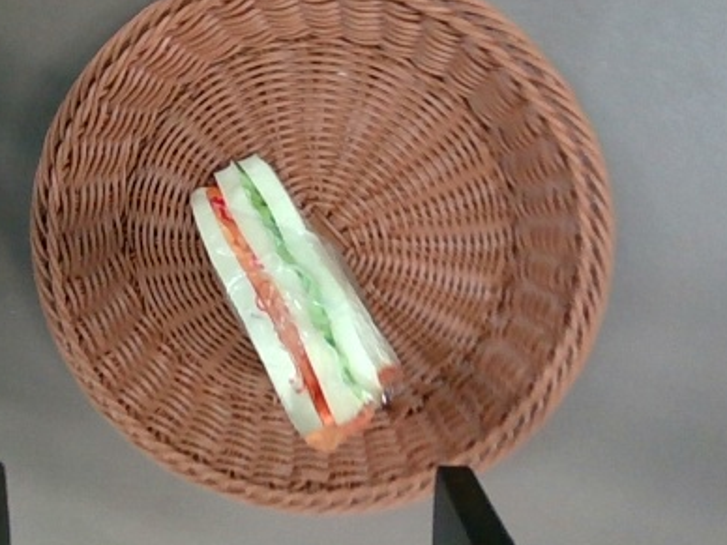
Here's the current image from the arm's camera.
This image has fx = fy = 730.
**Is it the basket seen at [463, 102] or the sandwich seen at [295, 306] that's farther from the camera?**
the basket

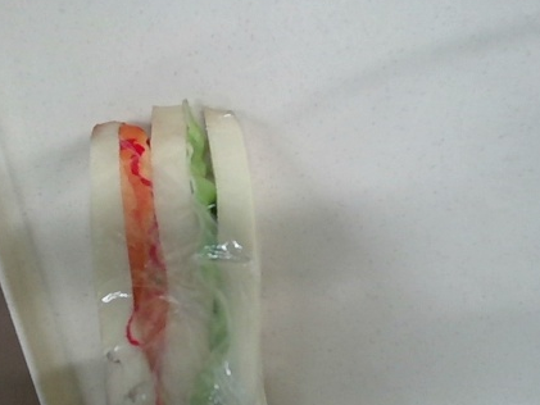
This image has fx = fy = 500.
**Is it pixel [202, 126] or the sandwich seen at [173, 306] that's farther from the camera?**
pixel [202, 126]

